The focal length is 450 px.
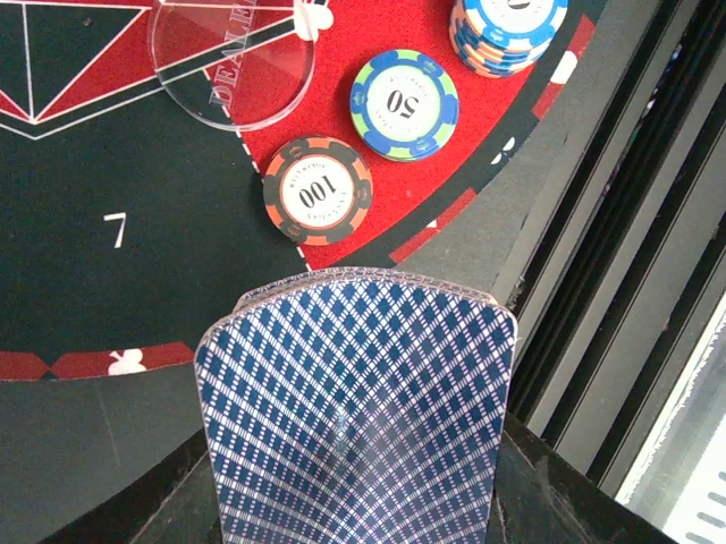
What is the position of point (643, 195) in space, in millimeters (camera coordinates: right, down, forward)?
(125, -36, 197)

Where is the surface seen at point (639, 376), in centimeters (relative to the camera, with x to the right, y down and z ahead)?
(12.9, 4.8, 20.7)

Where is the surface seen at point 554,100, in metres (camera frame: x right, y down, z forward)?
(0.080, -0.074, 0.186)

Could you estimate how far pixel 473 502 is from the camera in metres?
0.084

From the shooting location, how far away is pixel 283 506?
83mm

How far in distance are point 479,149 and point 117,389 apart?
0.587ft

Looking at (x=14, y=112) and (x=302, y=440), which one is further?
(x=14, y=112)

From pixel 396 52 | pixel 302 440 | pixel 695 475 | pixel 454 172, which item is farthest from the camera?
pixel 695 475

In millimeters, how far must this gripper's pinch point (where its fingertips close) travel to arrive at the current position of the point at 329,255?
97

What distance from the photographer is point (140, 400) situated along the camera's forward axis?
0.597 feet

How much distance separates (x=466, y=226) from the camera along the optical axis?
18.9cm

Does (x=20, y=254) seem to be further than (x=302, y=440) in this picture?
Yes

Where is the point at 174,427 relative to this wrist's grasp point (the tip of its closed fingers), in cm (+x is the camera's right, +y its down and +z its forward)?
(-8.0, 3.1, 8.9)

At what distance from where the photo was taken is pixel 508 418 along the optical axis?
0.081m

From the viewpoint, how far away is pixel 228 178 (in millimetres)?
175

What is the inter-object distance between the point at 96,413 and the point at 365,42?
0.608 ft

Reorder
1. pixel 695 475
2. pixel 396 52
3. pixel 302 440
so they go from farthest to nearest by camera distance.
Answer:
pixel 695 475 → pixel 396 52 → pixel 302 440

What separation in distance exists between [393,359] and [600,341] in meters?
0.163

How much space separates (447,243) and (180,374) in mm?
124

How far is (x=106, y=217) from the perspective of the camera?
171mm

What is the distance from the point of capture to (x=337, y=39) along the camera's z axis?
17.4 cm

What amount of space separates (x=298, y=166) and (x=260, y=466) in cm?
11.4

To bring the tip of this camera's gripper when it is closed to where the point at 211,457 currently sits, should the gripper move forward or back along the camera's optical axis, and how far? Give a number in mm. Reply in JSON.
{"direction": "back", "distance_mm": 27}

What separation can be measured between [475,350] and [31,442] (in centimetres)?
19.4

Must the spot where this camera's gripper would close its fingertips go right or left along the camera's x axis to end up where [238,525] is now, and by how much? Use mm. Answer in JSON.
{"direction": "left", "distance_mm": 23}

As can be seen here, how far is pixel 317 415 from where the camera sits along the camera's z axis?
80mm

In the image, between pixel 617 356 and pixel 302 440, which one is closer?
pixel 302 440
